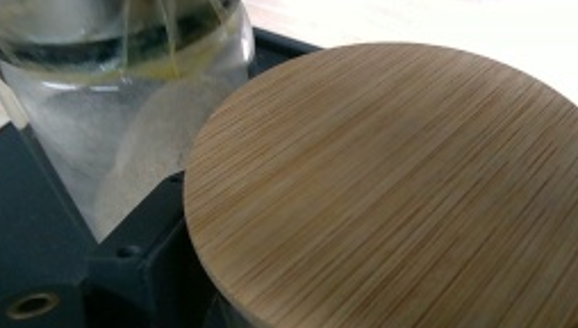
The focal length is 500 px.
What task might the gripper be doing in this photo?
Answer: Possibly reaching for or handling a lidded container
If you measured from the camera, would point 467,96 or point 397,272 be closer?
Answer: point 397,272
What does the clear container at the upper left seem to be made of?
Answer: It seems to be made of clear glass or plastic.
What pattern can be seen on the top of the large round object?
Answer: Fine, straight wood-like grain lines
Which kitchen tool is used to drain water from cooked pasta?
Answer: A colander
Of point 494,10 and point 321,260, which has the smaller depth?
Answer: point 321,260
